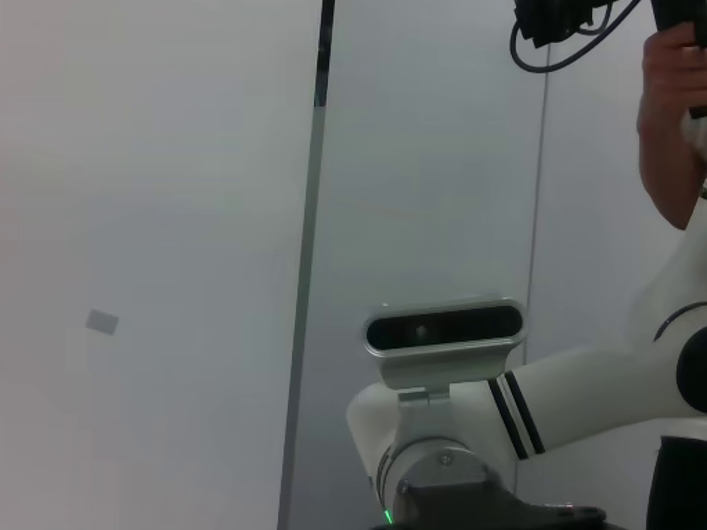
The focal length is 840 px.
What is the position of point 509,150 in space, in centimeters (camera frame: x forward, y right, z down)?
(137.6, 25.2, -18.6)

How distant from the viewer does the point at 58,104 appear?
870 millimetres

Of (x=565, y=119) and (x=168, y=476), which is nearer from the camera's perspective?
(x=168, y=476)

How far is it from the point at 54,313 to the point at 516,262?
0.787 meters

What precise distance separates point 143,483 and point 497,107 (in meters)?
0.825

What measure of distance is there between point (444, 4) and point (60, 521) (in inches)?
37.52

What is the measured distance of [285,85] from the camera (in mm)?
923

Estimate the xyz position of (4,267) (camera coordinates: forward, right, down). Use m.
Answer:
(0.850, -0.354, 0.003)

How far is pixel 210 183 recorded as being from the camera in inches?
35.44

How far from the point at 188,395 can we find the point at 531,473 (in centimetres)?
65.6

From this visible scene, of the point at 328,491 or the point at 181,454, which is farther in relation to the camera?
the point at 328,491

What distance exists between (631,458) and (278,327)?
733 mm

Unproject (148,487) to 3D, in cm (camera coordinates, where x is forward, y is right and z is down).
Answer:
(86.9, -21.2, 23.1)

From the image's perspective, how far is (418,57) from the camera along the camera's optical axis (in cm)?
134.0

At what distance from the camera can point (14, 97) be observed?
861mm

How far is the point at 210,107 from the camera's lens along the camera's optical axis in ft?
2.964

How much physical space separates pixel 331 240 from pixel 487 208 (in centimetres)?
26.7

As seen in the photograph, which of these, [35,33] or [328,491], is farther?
[328,491]

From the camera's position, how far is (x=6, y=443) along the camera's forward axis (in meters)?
0.842

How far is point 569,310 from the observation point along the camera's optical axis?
1406mm

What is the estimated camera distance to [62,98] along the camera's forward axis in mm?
871
